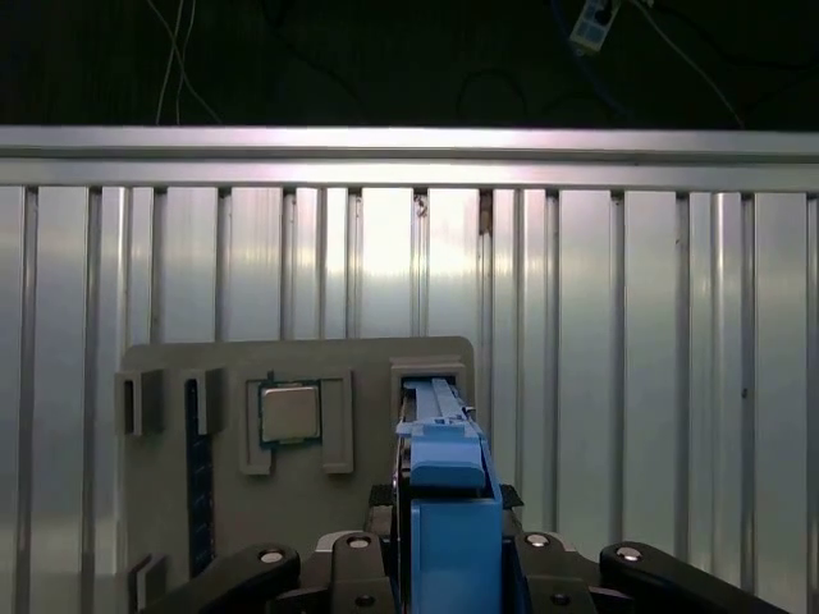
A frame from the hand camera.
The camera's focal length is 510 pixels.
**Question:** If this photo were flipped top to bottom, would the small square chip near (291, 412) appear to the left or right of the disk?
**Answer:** Left.

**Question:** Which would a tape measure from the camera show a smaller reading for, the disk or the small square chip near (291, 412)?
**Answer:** The disk.

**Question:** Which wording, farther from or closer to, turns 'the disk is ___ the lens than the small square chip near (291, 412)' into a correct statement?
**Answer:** Closer to.

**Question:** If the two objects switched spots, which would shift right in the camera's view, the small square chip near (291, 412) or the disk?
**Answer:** The small square chip.

